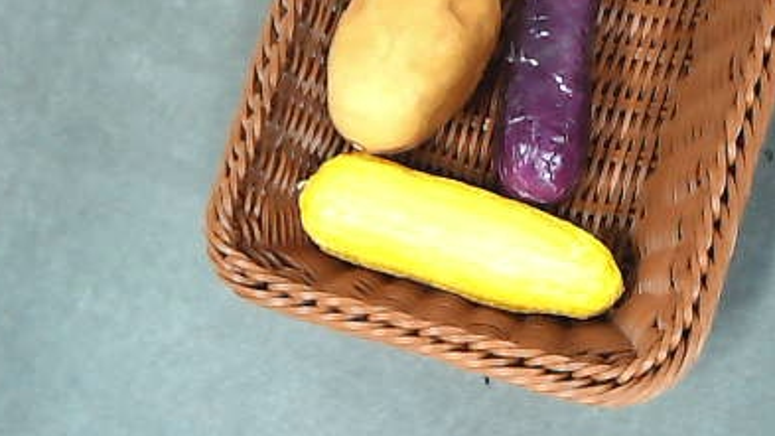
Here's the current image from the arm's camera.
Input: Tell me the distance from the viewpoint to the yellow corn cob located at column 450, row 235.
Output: 33.6 centimeters.
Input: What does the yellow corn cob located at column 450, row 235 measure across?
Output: 4.0 centimeters.
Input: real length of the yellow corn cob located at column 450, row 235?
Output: 13.0 centimeters.
